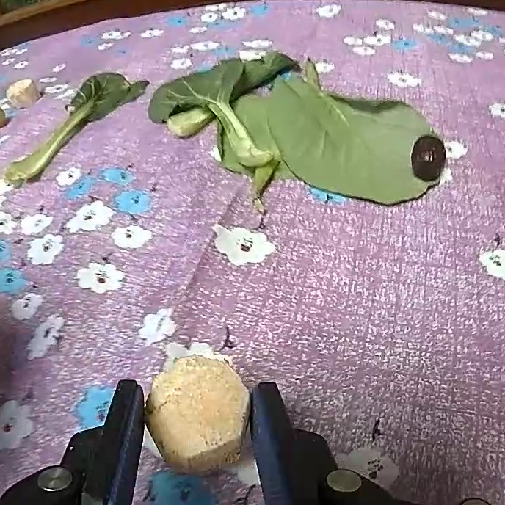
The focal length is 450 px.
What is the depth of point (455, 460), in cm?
11.4
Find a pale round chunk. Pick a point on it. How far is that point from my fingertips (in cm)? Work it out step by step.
Where the fingertips would meet: pixel (195, 401), depth ≈ 12.9 cm
Pale round chunk: pixel (197, 407), depth ≈ 11.3 cm
Ahead = object depth − fingertip depth = 11.3 − 12.9 = -1.6 cm
Right of the fingertips ≈ 0.0 cm
Down from the fingertips ≈ -0.3 cm
Total distance = √(ahead² + right² + down²) = √((-1.6)² + 0.0² + (-0.3)²) = 1.6 cm
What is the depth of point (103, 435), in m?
0.09
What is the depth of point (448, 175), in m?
0.20
